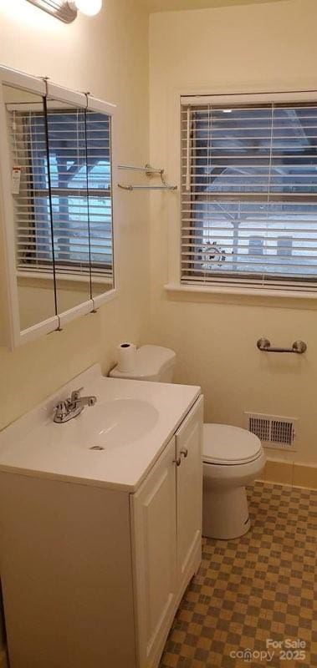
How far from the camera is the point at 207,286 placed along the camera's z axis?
2.91 metres

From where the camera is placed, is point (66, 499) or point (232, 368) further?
point (232, 368)

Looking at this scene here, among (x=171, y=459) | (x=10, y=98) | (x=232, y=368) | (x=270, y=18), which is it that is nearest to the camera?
(x=10, y=98)

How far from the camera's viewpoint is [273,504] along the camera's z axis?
2857 mm

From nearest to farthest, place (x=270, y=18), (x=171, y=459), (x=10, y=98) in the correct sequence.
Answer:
(x=10, y=98), (x=171, y=459), (x=270, y=18)

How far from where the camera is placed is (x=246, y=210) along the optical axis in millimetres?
2803

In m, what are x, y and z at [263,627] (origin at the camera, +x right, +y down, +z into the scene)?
(0.39, 1.10, 2.09)

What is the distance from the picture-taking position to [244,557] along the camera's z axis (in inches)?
97.4

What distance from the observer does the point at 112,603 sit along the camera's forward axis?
5.34 feet

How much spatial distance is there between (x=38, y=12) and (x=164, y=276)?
1.49 metres

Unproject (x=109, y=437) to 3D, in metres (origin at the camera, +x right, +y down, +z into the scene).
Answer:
(-0.18, 0.38, 2.03)

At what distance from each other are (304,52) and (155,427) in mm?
1831

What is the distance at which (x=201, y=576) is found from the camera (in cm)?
237

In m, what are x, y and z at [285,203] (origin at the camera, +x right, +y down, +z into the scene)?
(0.62, -0.64, 2.72)

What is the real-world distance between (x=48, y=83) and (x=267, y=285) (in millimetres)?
1567

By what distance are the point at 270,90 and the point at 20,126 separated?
150 cm

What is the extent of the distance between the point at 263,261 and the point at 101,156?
1113 mm

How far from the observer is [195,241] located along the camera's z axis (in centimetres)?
294

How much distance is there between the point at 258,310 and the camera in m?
2.85

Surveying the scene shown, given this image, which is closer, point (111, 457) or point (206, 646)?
point (111, 457)

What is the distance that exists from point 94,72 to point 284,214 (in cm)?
113

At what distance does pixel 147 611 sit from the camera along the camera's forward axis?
5.64ft
